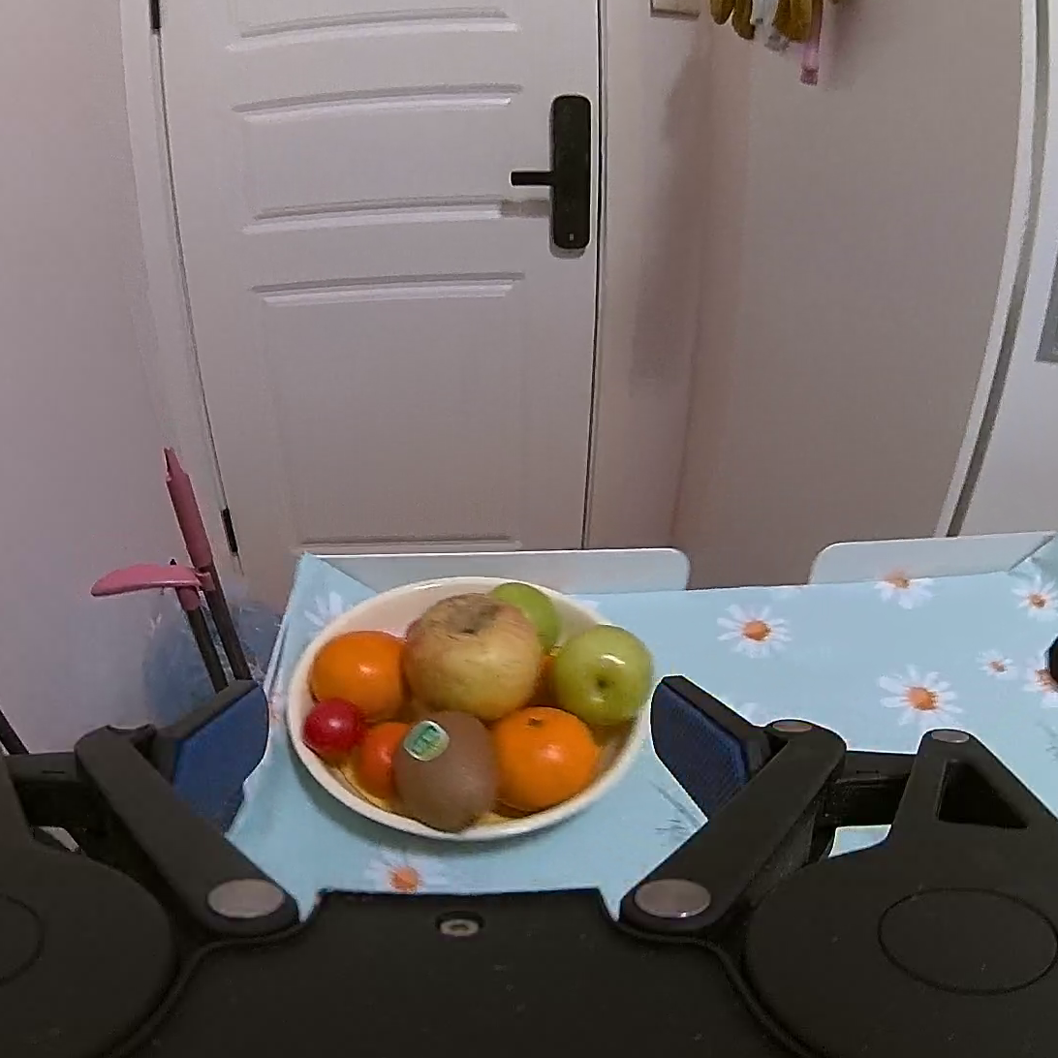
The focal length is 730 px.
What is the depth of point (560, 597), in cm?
45.4
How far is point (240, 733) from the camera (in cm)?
12.7
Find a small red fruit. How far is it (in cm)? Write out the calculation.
Location: (334, 726)
Edges: (313, 749), (353, 705)
Size in the image = √((353 − 313)² + (749 − 705)²) = 59 px
Real size ≈ 3.1 cm
Depth = focal length × real size / size in the image = 730 × 3.1 / 59 = 38.4 cm
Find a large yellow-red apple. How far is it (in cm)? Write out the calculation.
Location: (472, 656)
Edges: (405, 641), (544, 666)
Size in the image = √((544 − 405)² + (666 − 641)²) = 141 px
Real size ≈ 7.2 cm
Depth = focal length × real size / size in the image = 730 × 7.2 / 141 = 37.3 cm
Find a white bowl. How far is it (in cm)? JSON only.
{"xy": [622, 762], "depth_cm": 33.9}
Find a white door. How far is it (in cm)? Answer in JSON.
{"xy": [392, 244], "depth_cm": 119.6}
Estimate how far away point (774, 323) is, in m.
0.92
